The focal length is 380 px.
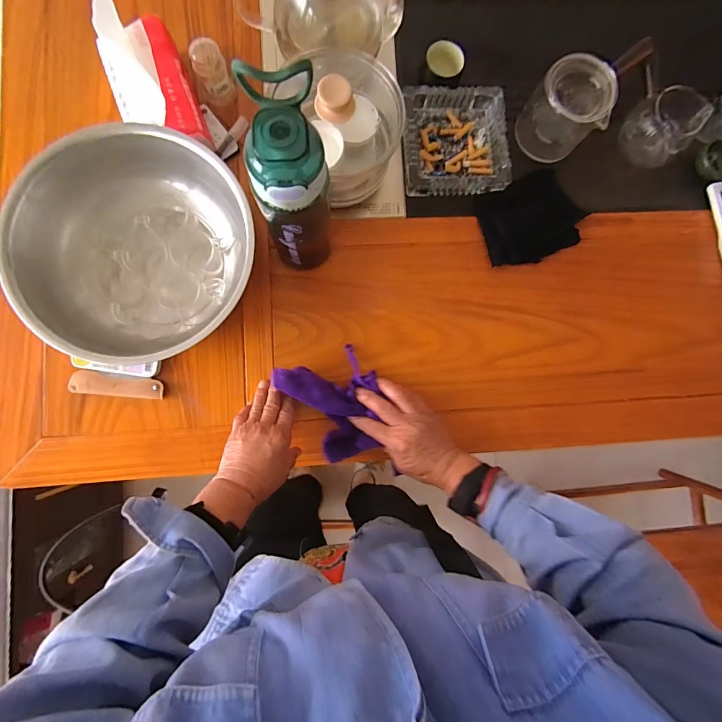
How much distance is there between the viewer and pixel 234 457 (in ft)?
1.422

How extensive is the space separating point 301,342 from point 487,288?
281mm

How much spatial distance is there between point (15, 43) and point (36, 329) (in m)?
0.463

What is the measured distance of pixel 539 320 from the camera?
0.552m

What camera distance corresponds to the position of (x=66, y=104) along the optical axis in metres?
0.547

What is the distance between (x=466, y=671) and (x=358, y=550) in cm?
21.6

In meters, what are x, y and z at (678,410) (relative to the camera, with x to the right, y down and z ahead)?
(0.489, 0.076, 0.583)

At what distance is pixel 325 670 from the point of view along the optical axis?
0.681 feet

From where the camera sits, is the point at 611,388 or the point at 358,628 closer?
the point at 358,628

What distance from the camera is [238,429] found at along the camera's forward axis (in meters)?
0.459

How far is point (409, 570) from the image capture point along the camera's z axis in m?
0.401

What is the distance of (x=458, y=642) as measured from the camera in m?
0.239

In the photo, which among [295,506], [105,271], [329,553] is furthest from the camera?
[295,506]

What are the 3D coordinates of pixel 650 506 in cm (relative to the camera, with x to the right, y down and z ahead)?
(98.6, 49.4, 129.0)

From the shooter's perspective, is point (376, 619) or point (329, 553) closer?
point (376, 619)

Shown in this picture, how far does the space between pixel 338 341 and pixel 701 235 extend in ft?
2.002

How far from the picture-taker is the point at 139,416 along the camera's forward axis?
19.84 inches

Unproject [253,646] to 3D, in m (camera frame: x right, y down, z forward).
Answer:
(-0.071, 0.189, 0.250)

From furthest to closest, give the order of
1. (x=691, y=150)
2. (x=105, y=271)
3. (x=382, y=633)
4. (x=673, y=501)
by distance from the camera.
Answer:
(x=673, y=501), (x=691, y=150), (x=105, y=271), (x=382, y=633)

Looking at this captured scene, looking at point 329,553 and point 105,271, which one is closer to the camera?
point 329,553

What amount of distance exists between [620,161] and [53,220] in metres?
0.798

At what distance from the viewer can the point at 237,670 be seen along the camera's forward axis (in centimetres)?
23.0

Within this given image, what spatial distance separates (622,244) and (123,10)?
83.4cm
